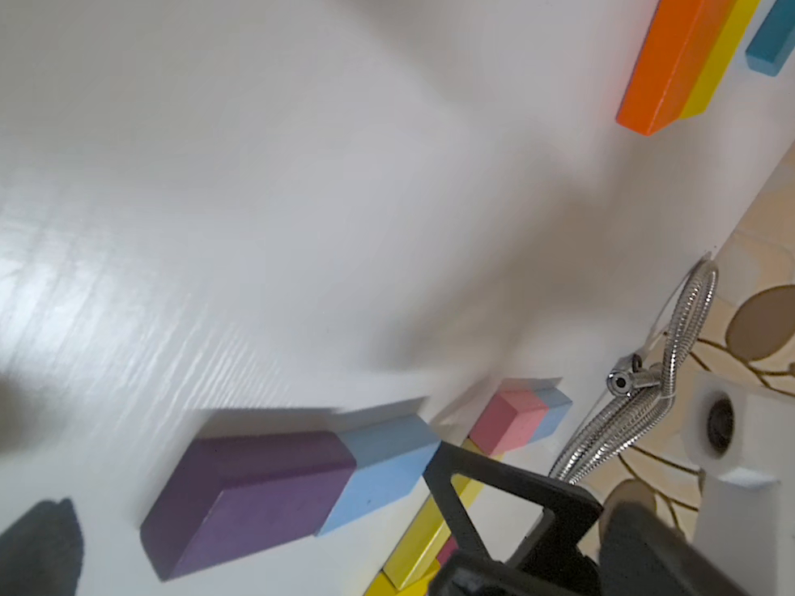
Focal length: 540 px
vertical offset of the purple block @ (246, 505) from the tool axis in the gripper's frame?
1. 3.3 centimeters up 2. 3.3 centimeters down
2

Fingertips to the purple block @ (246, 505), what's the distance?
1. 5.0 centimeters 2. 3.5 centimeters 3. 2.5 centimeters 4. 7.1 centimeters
1

